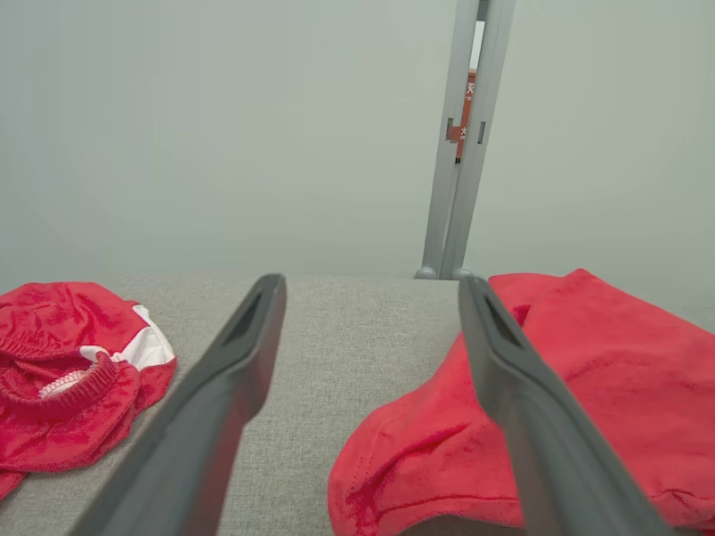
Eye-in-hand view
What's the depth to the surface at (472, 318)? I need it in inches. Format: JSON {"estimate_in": 3.8}
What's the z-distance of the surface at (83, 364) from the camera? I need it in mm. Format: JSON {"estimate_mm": 281}
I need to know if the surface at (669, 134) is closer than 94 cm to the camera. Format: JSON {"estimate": true}
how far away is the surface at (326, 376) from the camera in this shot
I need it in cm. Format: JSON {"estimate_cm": 31.4}
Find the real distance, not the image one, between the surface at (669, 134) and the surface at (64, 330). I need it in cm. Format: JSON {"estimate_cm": 86.9}
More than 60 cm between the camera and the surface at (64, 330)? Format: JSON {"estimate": false}
